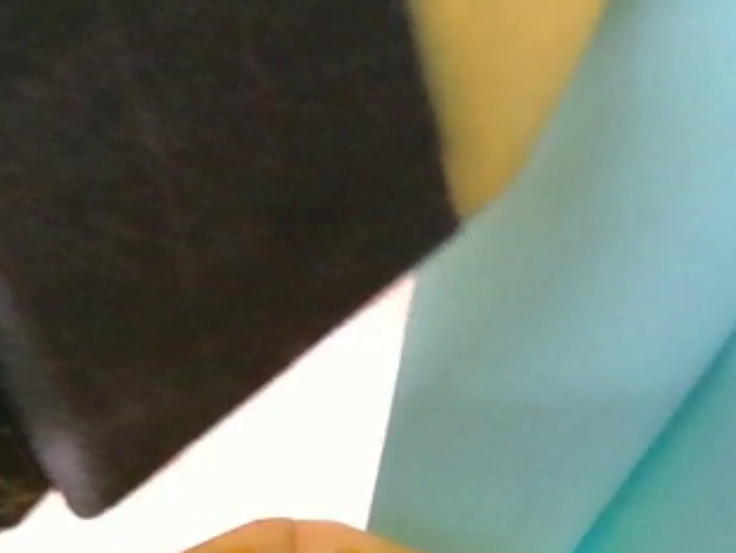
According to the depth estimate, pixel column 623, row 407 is 8.9 cm from the camera.
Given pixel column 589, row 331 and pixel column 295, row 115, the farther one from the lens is pixel column 589, row 331.
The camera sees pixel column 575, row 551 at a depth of 10.2 cm.
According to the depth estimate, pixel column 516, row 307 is 8.3 cm from the camera.
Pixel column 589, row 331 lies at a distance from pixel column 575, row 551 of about 3.0 cm.
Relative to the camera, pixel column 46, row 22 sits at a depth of 4.8 cm.
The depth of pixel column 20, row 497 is 6.7 cm.
